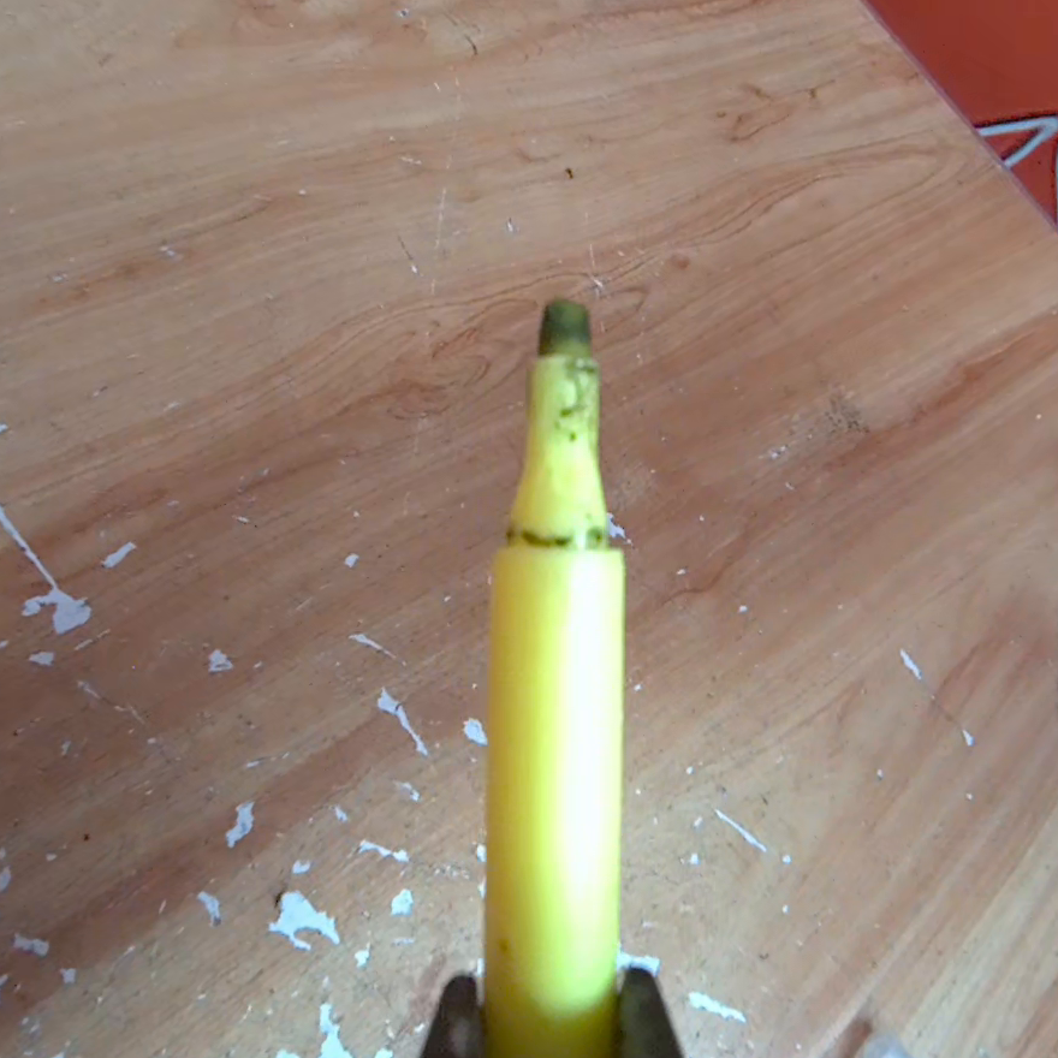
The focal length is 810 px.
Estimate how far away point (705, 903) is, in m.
0.259
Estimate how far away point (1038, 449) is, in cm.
39.5
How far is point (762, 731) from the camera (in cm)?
28.9
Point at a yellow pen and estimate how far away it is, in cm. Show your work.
Position in the image: (559, 575)
Endpoints: (487, 802), (620, 803)
Size in the image = √((620 − 487)² + (803 − 802)²) = 133 px
Real size ≈ 1.4 cm
Depth = focal length × real size / size in the image = 810 × 1.4 / 133 = 8.5 cm
